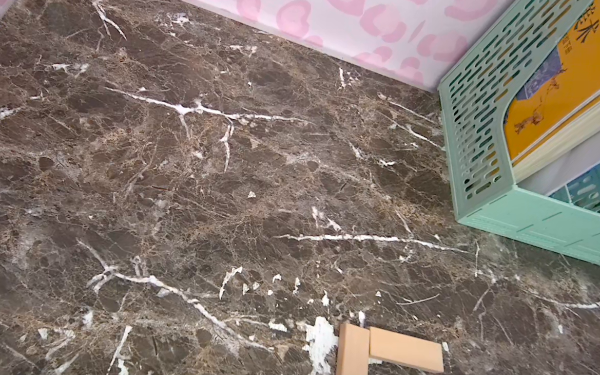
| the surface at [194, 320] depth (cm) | 32.6 |
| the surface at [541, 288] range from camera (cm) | 53.1 |
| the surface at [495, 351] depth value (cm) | 45.4 |
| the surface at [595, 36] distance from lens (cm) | 43.2 |
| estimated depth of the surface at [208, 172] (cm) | 41.2 |
